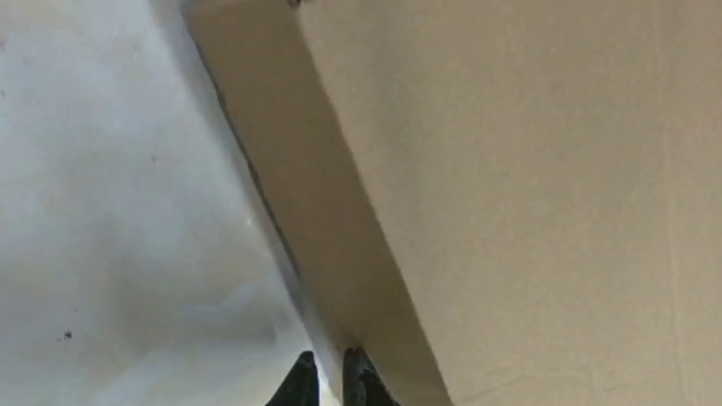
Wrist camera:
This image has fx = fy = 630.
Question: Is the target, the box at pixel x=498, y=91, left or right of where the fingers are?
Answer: right

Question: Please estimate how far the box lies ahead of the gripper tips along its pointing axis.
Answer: 0.022 metres

